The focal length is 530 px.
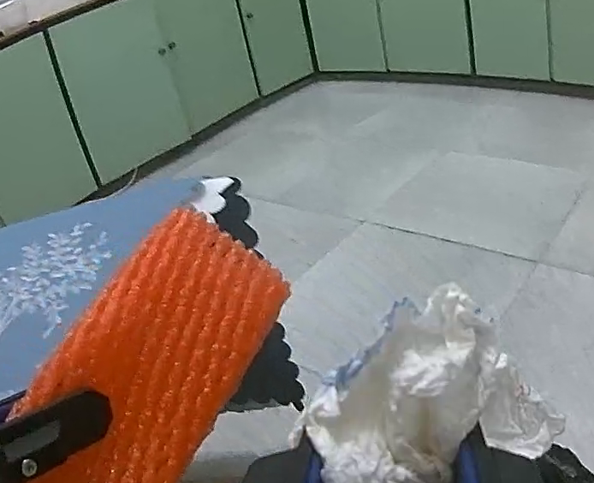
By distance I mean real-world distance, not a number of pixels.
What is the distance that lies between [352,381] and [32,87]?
1965 millimetres

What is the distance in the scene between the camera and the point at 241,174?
187.2cm

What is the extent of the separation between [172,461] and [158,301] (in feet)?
0.17

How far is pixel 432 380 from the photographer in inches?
3.57

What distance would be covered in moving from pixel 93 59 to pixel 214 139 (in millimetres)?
678

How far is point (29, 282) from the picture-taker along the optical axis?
0.45 metres

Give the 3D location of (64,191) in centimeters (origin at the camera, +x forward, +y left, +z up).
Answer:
(188.5, 90.4, 20.3)

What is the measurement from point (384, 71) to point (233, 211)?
207.2 cm

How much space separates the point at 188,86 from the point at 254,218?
93.7cm

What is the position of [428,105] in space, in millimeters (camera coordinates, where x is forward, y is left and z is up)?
(2035, -516, 557)

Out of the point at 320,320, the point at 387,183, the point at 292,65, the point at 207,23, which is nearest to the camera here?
the point at 320,320

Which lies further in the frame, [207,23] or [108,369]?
[207,23]

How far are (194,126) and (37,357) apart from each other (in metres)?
2.00

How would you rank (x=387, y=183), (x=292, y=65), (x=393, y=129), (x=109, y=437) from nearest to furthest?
(x=109, y=437), (x=387, y=183), (x=393, y=129), (x=292, y=65)

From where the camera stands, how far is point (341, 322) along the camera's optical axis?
1063 mm

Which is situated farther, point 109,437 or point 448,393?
point 109,437

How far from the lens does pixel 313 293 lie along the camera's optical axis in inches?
46.11

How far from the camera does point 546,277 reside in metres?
1.00

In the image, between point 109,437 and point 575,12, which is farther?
point 575,12

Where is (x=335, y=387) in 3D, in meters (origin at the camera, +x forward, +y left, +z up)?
(0.104, -0.008, -0.030)

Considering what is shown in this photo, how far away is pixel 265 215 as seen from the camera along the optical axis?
155.1 centimetres

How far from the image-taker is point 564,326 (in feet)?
2.88

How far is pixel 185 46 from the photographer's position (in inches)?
82.99
